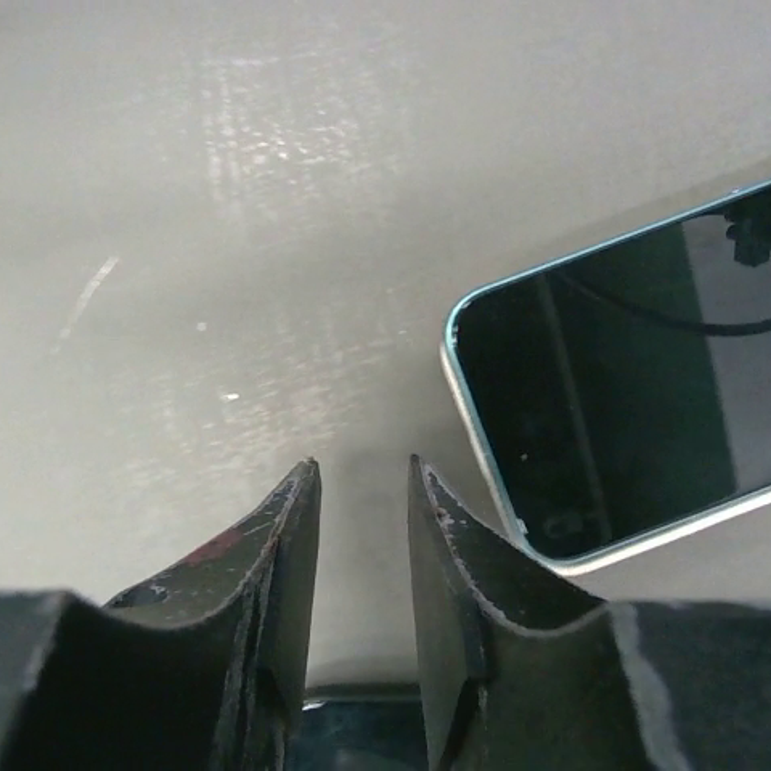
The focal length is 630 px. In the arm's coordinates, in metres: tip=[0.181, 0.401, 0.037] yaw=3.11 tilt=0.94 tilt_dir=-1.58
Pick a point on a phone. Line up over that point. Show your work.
Phone: at (670, 378)
Where the gripper would land: (368, 469)
Offset right in the picture ≈ 0.074 m
Offset up in the picture ≈ 0.024 m
Picture right, in the arm's axes = (cos(yaw), sin(yaw)) = (cos(3.11), sin(3.11)) = (-1.000, 0.032)
Picture up, in the arm's axes = (-sin(yaw), cos(yaw)) = (-0.032, -1.000)
Move = offset right × picture right + offset up × picture up = 0.074 × (-1.000, 0.032) + 0.024 × (-0.032, -1.000) = (-0.075, -0.022) m
New position = tip + move = (0.181, 0.401) + (-0.075, -0.022) = (0.106, 0.379) m
Length of the move = √((-0.075)² + (-0.022)²) = 0.078 m
Lined up already (within 0.02 m)? 0.078 ≥ 0.02, so no
